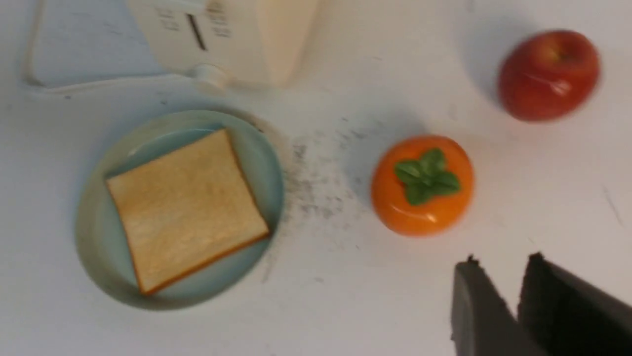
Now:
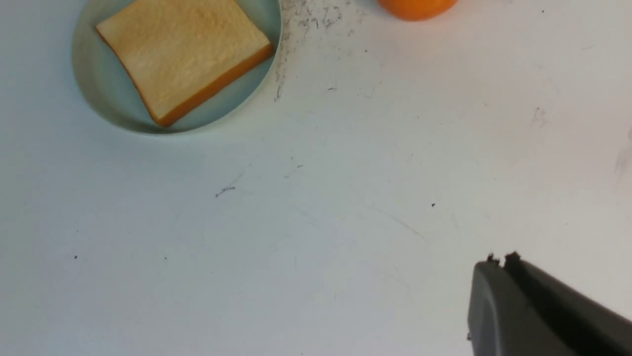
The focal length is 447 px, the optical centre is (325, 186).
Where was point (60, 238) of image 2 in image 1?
out of view
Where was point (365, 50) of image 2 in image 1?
[359, 247]
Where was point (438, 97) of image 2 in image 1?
[421, 314]
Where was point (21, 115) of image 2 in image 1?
[17, 245]
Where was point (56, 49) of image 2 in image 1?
[64, 184]
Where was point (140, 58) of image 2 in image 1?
[141, 222]
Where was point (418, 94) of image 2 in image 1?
[403, 306]
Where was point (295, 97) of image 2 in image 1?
[283, 282]
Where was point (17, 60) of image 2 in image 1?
[25, 186]
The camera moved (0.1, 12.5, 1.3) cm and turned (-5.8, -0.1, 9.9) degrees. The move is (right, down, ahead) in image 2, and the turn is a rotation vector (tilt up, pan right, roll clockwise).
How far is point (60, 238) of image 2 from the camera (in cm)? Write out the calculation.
In image 1: out of view, so can't triangulate
Estimated depth: about 37.8 cm
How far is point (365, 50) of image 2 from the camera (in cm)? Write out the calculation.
In image 1: (359, 247)
Lens distortion: small
With the camera's turn undone = (359, 247) rotated by (5.8, 0.1, -9.9) degrees = (366, 195)
Disparity in y = 195 - 50 = 145 px
Pixels from centre = 195 - 186 = 9 px
Depth = (focal length * move down - pixels from centre * move ahead) / disparity = (447 * 12.5 - 9 * 1.3) / 145 = (5587.5 - 11.7) / 145 = 5575.8 / 145 = 38.5 cm
